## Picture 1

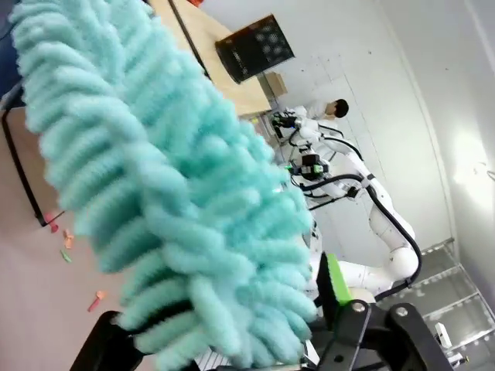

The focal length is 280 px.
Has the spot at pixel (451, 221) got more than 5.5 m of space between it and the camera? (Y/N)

N

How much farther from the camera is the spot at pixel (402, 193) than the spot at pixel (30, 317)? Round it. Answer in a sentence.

It's 2.9 m farther away.

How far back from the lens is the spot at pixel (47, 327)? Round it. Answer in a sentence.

It's roughly 0.3 m from the lens.

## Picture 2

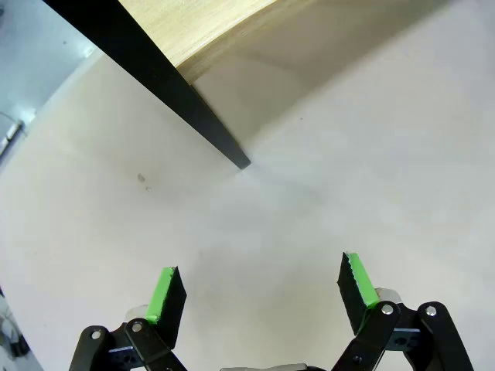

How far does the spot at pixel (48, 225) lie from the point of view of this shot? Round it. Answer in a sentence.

I'd say 0.3 m.

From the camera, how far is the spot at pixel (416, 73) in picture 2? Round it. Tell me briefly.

Maybe 0.2 m.

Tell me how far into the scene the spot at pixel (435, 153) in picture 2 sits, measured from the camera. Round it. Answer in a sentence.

It's 0.2 m away.

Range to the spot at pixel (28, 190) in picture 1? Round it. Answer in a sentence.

I'd estimate 0.4 m.

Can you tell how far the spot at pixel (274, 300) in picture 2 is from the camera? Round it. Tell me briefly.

Maybe 0.2 m.

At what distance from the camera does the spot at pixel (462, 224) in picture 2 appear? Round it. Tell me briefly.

About 0.2 m from the camera.

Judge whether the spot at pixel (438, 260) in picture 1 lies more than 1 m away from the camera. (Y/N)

Y

